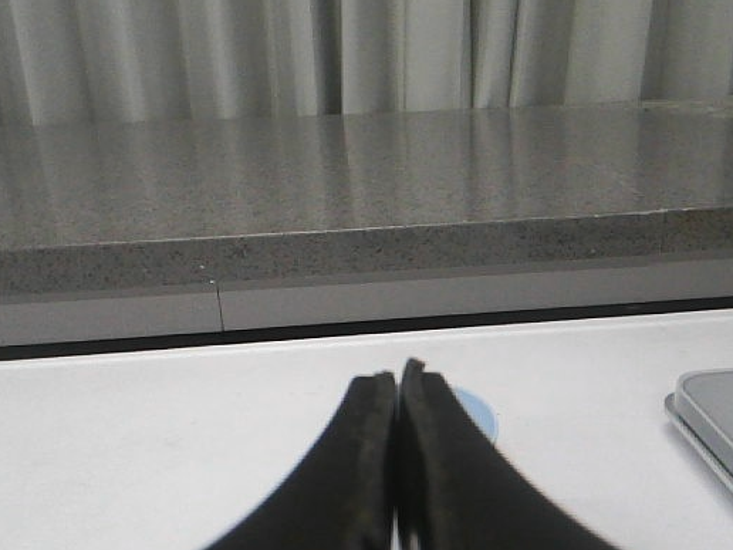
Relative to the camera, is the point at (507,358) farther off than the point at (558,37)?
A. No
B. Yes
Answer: A
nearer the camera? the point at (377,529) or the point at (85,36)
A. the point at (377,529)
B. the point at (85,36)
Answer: A
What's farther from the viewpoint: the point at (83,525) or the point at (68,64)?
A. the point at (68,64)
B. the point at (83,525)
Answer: A
